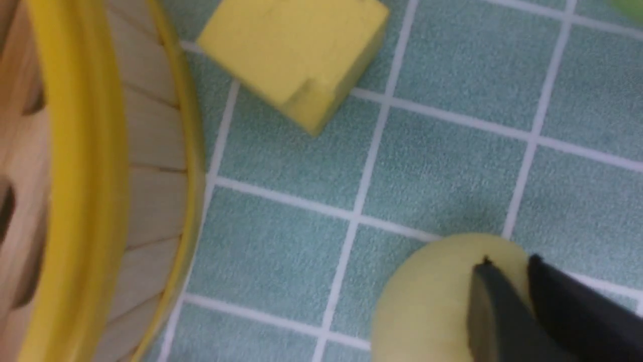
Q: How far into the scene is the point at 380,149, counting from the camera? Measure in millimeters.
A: around 174 millimeters
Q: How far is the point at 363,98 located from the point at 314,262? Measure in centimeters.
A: around 6.6 centimeters
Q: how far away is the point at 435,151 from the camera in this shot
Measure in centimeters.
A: around 17.2 centimeters
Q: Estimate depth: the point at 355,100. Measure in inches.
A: around 6.9 inches
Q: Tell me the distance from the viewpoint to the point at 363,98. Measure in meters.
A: around 0.175 meters
